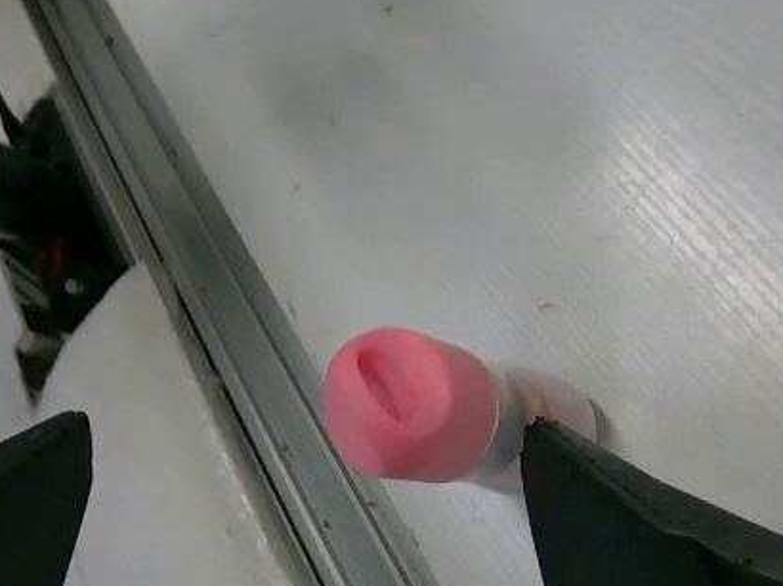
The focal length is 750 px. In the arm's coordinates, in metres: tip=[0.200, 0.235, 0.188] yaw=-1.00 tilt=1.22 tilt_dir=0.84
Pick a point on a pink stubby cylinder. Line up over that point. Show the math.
Pink stubby cylinder: at (417, 407)
Going straight down, the gripper lands at: (447, 455)
Offset right in the image ≈ -0.005 m
Offset up in the image ≈ 0.011 m
Image right, in the arm's axes = (cos(yaw), sin(yaw)) = (cos(-1.00), sin(-1.00)) = (0.540, -0.841)
Image up, in the arm's axes = (-sin(yaw), cos(yaw)) = (0.841, 0.540)
Move = offset right × image right + offset up × image up = -0.005 × (0.540, -0.841) + 0.011 × (0.841, 0.540) = (0.007, 0.010) m
New position = tip + move = (0.200, 0.235) + (0.007, 0.010) = (0.207, 0.245) m
Length of the move = √(0.007² + 0.010²) = 0.012 m
Lined up before moving (within 0.02 m)? 0.012 < 0.02, so yes
